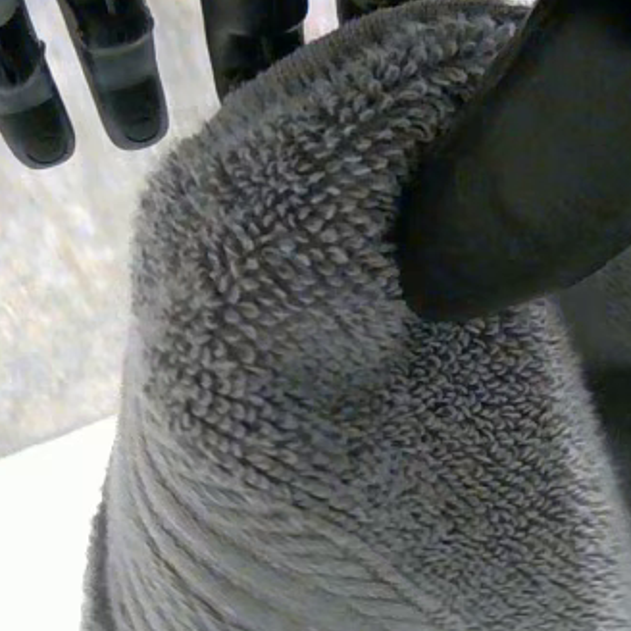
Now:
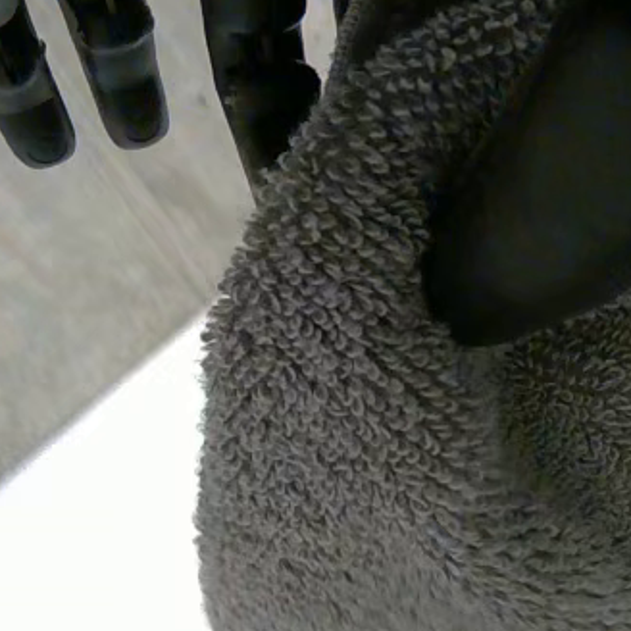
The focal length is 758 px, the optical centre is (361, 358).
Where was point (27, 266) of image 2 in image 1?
[80, 283]
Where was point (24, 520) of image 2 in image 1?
out of view
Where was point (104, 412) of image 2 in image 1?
[97, 437]
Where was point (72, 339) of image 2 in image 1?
[95, 360]
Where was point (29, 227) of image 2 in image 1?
[95, 250]
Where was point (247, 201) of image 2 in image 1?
hidden
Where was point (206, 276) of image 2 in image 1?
hidden
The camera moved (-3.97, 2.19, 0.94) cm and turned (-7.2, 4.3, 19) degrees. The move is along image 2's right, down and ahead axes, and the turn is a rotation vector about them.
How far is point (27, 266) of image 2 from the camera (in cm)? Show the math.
Match in image 1: (80, 283)
Lens distortion: small
Corrected for the turn = (80, 283) rotated by (7.2, -4.3, -19) degrees = (-16, 293)
Disparity in x = -16 − 27 = -43 px
Pixels from centre = -16 − 361 = -377 px
Depth = (focal length × move right − pixels from centre × move ahead) ÷ disparity = (758 × (-3.97) − (-377) × 0.94) ÷ (-43) = (-3009.26 − (-354.38)) ÷ (-43) = -2654.88 ÷ (-43) = 61.7 cm
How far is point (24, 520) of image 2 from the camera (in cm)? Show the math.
Match in image 1: out of view, so can't triangulate
Depth ≈ 55.3 cm
